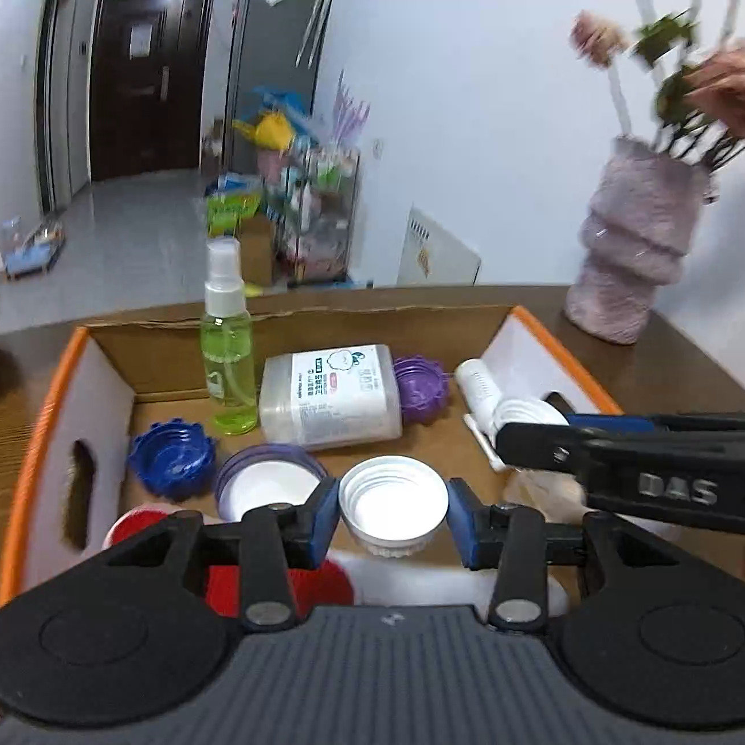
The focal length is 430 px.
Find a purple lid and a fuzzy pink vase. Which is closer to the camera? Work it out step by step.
Purple lid: at (422, 389), depth ≈ 30.4 cm
Fuzzy pink vase: at (634, 252), depth ≈ 39.9 cm
Compare the depths: 30.4 < 39.9
Closer to the camera: purple lid
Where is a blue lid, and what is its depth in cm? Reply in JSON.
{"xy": [172, 458], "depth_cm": 22.9}
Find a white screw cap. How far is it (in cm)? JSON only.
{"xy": [394, 504], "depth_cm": 13.6}
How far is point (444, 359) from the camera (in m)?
0.344
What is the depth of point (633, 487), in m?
0.111
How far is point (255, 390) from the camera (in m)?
0.266
